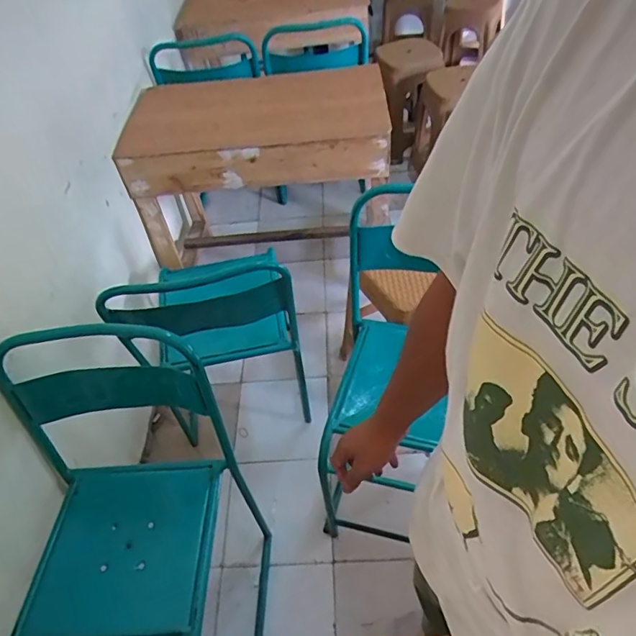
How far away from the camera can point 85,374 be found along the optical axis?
0.947 m

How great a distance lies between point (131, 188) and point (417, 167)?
4.394 ft

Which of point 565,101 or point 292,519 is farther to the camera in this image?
point 292,519

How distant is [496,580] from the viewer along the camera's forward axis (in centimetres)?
33.1

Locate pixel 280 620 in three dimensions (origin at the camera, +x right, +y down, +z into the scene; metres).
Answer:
(-0.089, 0.730, 1.226)

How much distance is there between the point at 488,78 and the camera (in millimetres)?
305

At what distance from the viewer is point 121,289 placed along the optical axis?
3.107ft

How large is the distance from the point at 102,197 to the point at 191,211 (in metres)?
0.666

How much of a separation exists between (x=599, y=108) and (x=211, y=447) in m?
1.494

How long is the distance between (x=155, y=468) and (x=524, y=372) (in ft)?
3.194

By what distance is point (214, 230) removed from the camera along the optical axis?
2160mm

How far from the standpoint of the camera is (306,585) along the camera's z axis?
1.279 metres

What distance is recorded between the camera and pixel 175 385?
94.5 centimetres

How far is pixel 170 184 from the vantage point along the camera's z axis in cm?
145.2

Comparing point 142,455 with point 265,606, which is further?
point 142,455

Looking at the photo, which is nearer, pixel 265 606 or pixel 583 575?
pixel 583 575

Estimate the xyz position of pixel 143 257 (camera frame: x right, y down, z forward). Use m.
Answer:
(-0.531, -0.185, 1.547)

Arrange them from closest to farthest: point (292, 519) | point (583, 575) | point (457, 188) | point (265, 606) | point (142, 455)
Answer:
point (583, 575), point (457, 188), point (265, 606), point (292, 519), point (142, 455)

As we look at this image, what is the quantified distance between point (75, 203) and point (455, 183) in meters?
1.076

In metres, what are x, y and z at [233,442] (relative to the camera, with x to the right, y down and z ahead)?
(-0.258, 0.381, 1.550)

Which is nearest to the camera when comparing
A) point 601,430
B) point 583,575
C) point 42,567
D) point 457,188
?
point 601,430

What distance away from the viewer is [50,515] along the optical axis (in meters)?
1.031

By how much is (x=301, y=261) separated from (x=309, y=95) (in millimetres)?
668
